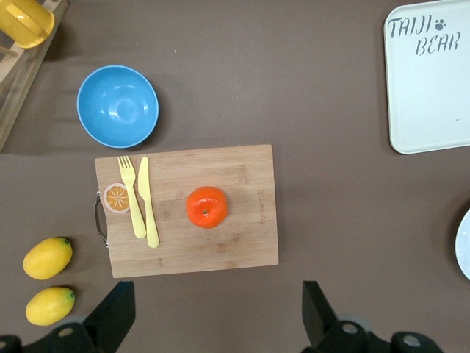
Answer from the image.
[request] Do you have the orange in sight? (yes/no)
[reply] yes
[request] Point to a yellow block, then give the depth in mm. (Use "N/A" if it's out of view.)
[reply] N/A
